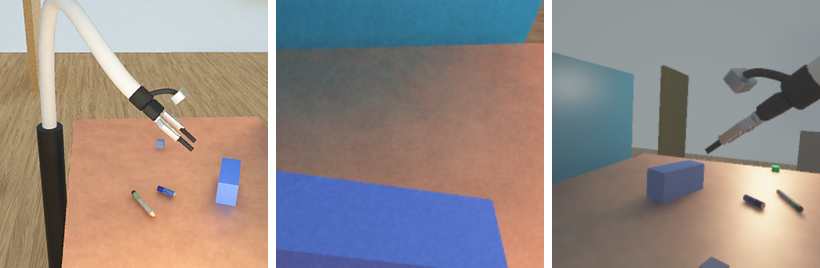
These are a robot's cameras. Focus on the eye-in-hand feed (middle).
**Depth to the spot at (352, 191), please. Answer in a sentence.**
The spot at (352, 191) has a depth from the camera of 23.1cm.

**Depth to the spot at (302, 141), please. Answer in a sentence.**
The spot at (302, 141) has a depth from the camera of 34.6cm.

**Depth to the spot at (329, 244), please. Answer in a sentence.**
The spot at (329, 244) has a depth from the camera of 20.1cm.

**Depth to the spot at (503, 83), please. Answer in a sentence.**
The spot at (503, 83) has a depth from the camera of 48.8cm.

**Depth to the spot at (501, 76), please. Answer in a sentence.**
The spot at (501, 76) has a depth from the camera of 50.1cm.

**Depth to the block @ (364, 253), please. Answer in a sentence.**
The block @ (364, 253) has a depth from the camera of 20.2cm.

